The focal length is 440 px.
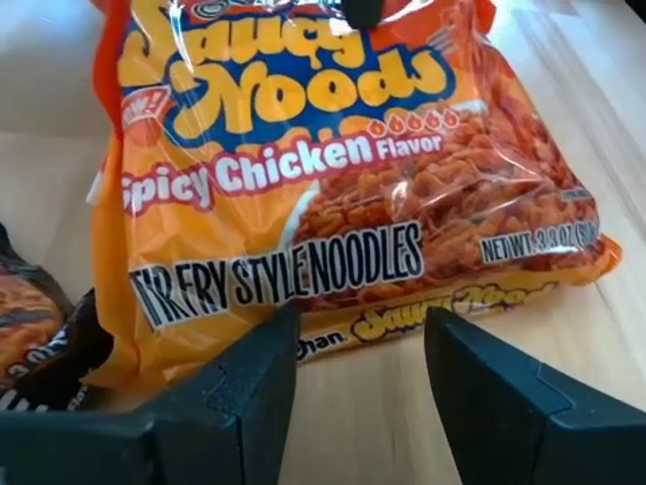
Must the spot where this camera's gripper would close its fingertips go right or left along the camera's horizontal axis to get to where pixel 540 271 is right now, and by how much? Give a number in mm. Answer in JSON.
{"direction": "right", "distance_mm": 47}

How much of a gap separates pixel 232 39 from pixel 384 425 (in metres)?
0.10

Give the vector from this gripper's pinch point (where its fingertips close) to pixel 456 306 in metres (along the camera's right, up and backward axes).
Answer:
(0.026, 0.004, -0.004)

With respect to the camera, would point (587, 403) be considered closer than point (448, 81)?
Yes

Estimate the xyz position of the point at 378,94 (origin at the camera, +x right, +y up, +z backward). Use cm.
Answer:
(1.4, 3.6, -10.8)

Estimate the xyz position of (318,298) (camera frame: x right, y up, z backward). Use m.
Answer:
(-0.001, -0.013, -0.101)

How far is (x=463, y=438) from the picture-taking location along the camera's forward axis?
82mm

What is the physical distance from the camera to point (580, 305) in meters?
0.12

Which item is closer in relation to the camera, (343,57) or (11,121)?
(343,57)

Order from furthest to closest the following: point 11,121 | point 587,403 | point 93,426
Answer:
point 11,121 > point 587,403 > point 93,426

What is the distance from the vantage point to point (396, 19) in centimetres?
11.5

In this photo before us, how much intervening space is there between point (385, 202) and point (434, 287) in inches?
0.95

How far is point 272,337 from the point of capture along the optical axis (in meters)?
0.09

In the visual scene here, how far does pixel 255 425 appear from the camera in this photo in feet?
0.21

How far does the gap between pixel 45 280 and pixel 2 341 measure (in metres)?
0.02

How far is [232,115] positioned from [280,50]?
0.84 inches

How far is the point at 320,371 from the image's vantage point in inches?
4.00

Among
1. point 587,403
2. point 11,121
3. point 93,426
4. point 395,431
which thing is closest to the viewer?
point 93,426

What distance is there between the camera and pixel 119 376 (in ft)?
0.31

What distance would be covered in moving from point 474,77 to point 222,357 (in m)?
0.09

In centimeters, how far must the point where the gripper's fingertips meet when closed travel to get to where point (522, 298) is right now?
4.6

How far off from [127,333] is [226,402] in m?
0.04

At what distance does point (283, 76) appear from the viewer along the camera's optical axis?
10.6 centimetres

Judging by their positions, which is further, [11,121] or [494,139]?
[11,121]

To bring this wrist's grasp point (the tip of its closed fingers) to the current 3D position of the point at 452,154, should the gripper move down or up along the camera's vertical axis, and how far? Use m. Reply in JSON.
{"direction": "up", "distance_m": 0.042}

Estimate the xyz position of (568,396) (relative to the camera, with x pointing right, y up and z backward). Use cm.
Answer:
(3.5, -2.2, -6.3)

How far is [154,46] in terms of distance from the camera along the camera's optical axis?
107 millimetres
